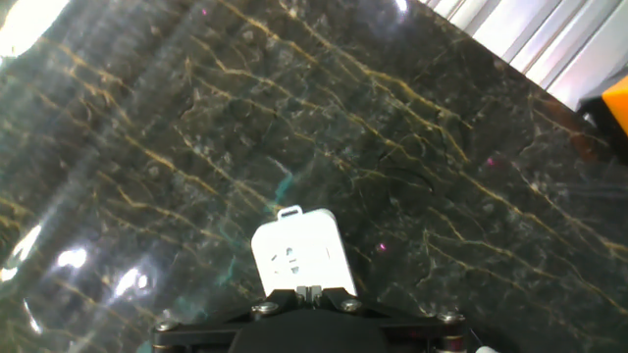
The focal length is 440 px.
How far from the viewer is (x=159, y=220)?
0.391 m

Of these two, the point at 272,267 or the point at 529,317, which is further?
the point at 529,317

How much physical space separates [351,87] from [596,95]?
0.193m

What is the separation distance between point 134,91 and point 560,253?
0.390m

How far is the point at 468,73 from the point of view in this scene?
372 mm

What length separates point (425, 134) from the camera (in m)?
0.377

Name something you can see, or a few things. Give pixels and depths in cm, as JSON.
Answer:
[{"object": "power strip", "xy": [300, 257], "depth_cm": 36.2}]

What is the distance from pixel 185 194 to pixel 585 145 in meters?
0.342

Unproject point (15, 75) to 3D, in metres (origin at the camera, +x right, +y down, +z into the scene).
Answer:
(-0.262, -0.084, 0.385)

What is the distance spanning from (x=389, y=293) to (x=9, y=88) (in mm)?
376

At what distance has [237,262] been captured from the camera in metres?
0.391

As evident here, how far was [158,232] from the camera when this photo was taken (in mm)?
392

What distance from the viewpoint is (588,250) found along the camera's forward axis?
0.380m

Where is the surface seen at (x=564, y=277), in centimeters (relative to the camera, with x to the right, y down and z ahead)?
(21.3, 9.0, 38.3)

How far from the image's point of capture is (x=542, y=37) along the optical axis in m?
0.369

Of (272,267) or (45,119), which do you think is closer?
(272,267)

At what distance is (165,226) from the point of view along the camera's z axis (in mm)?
391
